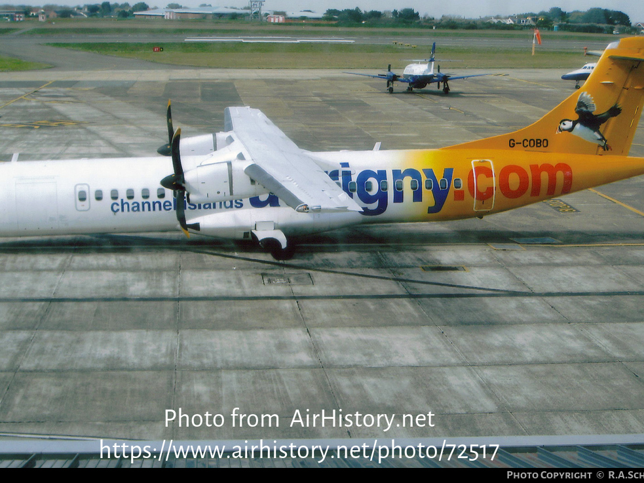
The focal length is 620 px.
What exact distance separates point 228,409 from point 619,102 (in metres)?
18.9

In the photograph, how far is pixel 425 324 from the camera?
17.8 m

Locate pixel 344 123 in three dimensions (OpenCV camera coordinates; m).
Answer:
(1.68, -8.72, 46.15)

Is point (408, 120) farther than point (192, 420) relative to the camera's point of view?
Yes

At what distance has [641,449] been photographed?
25.5 feet

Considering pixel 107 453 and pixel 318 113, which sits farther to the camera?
pixel 318 113

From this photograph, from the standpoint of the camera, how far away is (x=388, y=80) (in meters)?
60.9

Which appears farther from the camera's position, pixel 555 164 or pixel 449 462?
pixel 555 164

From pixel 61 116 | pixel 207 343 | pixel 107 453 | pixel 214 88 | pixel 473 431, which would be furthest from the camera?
pixel 214 88

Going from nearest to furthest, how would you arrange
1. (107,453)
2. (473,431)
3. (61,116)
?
(107,453)
(473,431)
(61,116)

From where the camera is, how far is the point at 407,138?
41610mm

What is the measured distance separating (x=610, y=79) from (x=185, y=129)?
91.5ft

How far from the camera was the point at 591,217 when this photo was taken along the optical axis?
90.5ft

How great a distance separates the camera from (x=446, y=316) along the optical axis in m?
18.2

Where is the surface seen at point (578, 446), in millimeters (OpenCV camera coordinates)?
(3110, 2493, 7697)

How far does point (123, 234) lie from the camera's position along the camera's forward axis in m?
24.3

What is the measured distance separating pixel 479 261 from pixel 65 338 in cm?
1403

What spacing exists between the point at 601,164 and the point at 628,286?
5.26 m

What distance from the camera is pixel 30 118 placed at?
46475 mm

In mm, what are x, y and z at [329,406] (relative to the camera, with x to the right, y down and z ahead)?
(170, 3631, 13726)

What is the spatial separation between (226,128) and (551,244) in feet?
45.1

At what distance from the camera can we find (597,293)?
65.4ft

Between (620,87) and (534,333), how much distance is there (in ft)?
38.2
